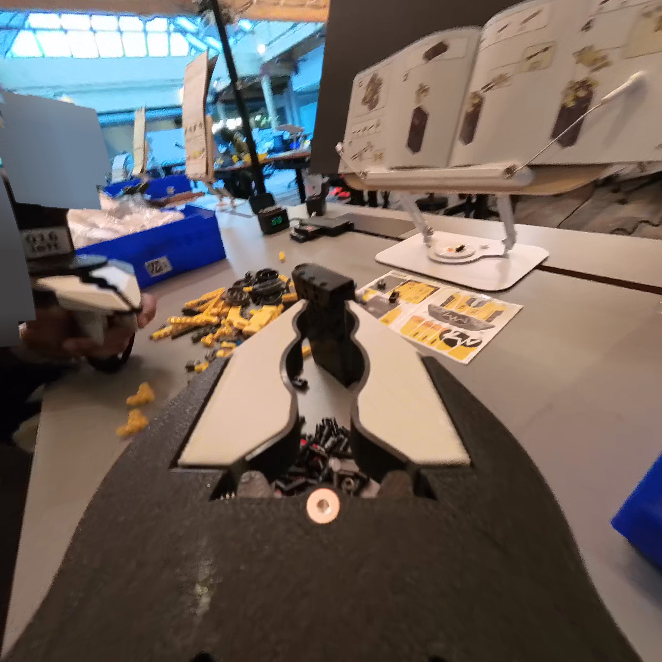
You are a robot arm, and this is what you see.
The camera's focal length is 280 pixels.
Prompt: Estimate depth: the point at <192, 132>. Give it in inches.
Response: 49.2 inches

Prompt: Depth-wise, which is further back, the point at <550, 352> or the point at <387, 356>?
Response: the point at <550, 352>

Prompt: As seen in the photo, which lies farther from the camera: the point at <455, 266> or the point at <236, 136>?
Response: the point at <236, 136>

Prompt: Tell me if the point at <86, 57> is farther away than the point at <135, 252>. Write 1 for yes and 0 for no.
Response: 1

